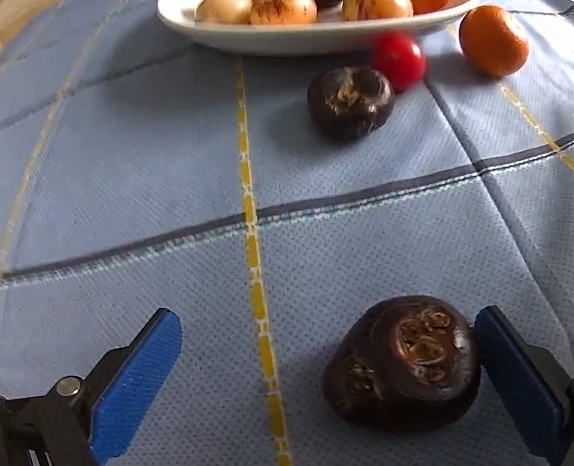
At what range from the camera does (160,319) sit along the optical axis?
0.340ft

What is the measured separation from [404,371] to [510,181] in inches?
4.21

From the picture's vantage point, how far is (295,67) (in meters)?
0.202

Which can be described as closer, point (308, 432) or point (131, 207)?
point (308, 432)

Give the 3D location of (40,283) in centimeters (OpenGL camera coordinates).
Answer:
(-12.7, -2.7, -14.8)

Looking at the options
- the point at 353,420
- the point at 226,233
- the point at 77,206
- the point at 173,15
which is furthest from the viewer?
the point at 173,15

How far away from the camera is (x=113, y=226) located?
15.9 cm

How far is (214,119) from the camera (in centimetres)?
18.7

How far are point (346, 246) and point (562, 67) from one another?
0.222 m

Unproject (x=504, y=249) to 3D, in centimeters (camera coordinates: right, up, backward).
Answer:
(8.5, -0.8, -12.1)

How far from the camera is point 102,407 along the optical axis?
65mm

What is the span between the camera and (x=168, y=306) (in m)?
0.133

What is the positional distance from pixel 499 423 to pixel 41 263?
214mm

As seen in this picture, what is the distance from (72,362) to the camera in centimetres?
12.5

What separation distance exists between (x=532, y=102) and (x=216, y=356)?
214 mm

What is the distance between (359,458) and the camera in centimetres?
9.3

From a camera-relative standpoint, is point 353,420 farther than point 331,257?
No

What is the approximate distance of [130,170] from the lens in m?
0.177

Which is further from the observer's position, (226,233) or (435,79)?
(435,79)

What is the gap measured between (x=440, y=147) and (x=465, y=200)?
3.2 cm

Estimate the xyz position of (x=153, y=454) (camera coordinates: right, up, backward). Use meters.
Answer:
(-0.050, -0.079, -0.102)

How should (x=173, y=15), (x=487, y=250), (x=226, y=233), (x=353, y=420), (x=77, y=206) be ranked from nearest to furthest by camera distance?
(x=353, y=420), (x=487, y=250), (x=226, y=233), (x=77, y=206), (x=173, y=15)

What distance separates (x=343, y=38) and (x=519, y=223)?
125 mm
